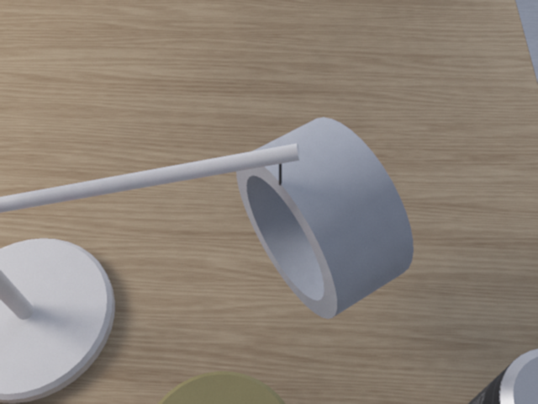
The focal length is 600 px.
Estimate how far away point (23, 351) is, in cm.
39.2
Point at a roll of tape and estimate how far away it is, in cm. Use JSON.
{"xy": [331, 217], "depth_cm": 27.8}
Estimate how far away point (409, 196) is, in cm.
47.0
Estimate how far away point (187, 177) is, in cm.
27.0
